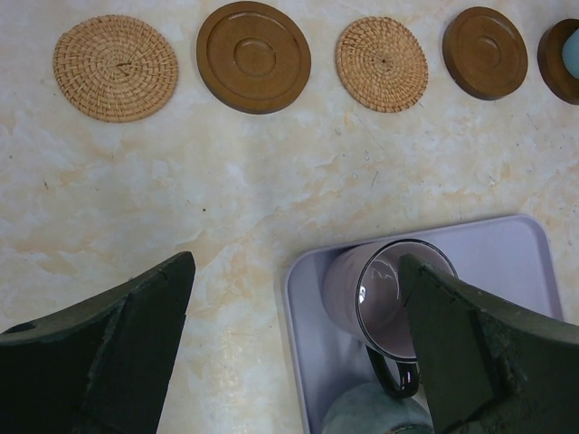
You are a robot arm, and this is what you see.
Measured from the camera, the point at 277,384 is 12.4 inches away.
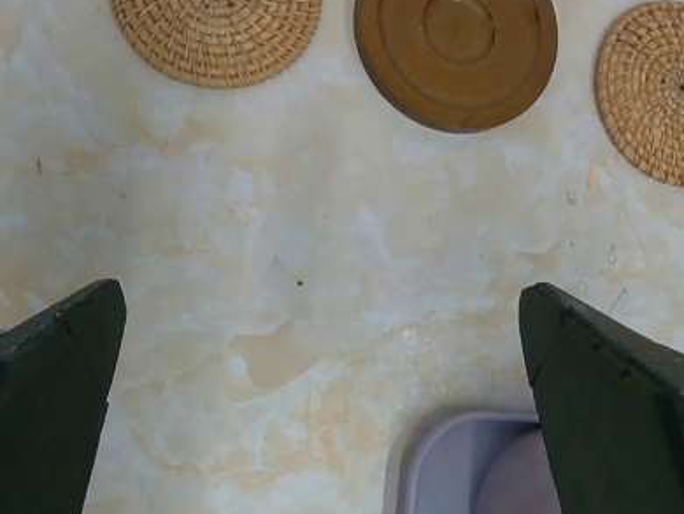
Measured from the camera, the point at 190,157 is 12.3 inches away.
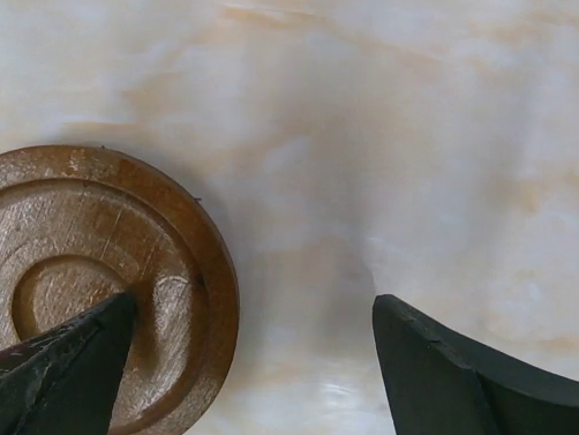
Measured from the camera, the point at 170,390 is 5.7 inches away.
